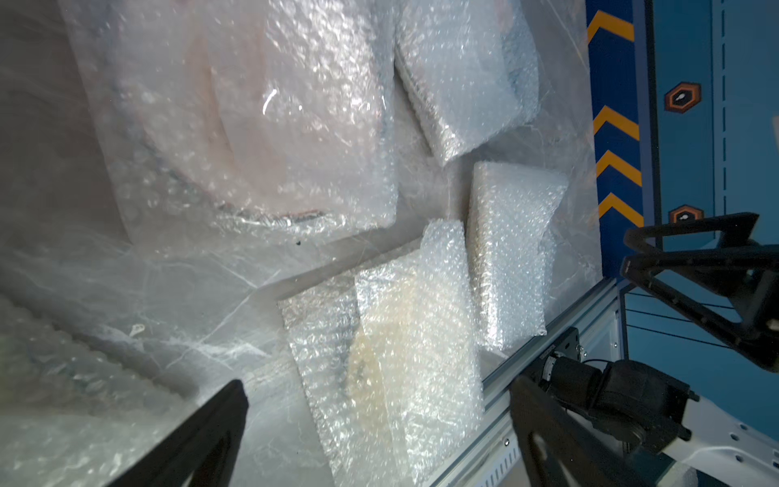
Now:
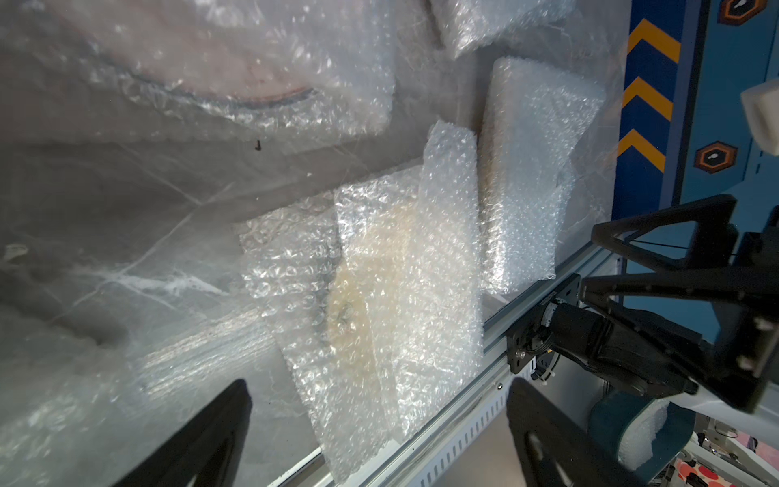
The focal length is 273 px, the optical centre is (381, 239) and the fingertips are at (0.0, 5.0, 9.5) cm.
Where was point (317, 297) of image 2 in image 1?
[341, 358]
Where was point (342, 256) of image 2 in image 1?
[360, 324]
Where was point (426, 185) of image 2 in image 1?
[423, 267]
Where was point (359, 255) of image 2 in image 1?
[373, 322]
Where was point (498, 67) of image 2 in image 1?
[477, 168]
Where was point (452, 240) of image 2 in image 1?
[448, 306]
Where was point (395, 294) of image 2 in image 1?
[403, 353]
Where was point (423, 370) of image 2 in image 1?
[428, 422]
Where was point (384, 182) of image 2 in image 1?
[391, 265]
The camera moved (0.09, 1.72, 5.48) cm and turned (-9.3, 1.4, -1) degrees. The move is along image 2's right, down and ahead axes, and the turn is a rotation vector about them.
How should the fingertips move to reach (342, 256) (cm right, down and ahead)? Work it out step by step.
Same point in image 1: (360, 324)
Lens distortion: small, but non-square pixels can throw off triangulation
Depth by eye ≈ 17.9 cm
Right of the camera = (x - centre x) * depth / focal length = (342 - 381) * 17.9 / 273 = -2.6 cm
Down from the camera = (y - centre y) * depth / focal length = (256 - 239) * 17.9 / 273 = 1.1 cm
Offset = (right, down, depth) - fingertips = (-2.6, 1.1, 17.9) - (0.0, 5.0, 9.5) = (-2.6, -3.9, 8.4) cm
Between the fingers? no
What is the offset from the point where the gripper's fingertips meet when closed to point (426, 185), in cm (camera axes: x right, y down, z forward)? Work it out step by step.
Same point in image 1: (423, 267)
Lens distortion: small, but non-square pixels can throw off triangulation
Depth by eye ≈ 17.5 cm
Right of the camera ≈ 2.9 cm
Down from the camera ≈ -3.3 cm
Offset = (right, down, depth) - fingertips = (2.9, -3.3, 17.5) - (0.0, 5.0, 9.5) = (2.9, -8.3, 8.0) cm
Between the fingers? no
